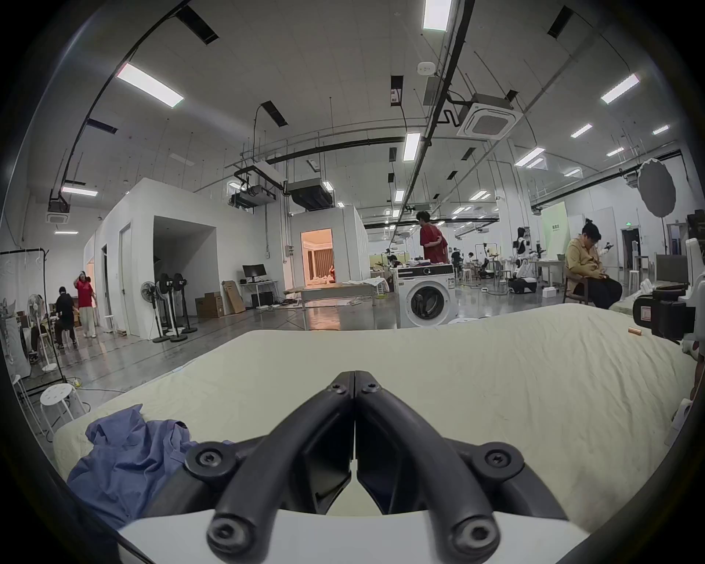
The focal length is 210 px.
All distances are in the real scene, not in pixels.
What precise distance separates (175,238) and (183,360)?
4.573 m

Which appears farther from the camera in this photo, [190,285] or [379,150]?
[379,150]

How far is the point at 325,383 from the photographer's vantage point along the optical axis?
517mm

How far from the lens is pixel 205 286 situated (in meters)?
4.717

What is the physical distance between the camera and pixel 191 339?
2.748 metres

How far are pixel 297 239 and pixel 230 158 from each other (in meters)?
3.970

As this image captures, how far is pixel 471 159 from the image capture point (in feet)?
22.878

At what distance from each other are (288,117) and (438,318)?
6162 millimetres

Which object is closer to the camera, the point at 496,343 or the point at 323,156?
the point at 496,343

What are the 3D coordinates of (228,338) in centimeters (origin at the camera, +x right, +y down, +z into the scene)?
(-195.3, 88.4, 281.8)

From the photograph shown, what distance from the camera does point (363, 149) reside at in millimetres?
6629

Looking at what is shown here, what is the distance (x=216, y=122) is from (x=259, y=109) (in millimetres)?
1245

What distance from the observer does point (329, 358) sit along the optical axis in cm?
69.3

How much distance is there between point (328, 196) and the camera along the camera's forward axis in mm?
6590

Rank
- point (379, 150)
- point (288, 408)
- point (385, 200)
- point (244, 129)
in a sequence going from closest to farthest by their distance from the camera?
point (288, 408) < point (244, 129) < point (379, 150) < point (385, 200)

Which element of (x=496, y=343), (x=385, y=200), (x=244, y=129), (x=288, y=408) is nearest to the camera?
(x=288, y=408)

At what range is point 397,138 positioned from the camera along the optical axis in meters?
3.881

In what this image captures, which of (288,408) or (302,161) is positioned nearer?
(288,408)

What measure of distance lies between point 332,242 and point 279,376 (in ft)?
22.100

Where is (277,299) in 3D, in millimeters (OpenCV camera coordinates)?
(-2491, 572, 6552)

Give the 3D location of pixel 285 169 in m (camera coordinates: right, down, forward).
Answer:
(-2.265, -3.758, 6.056)

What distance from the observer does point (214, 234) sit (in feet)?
15.159

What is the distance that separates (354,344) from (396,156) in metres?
8.517
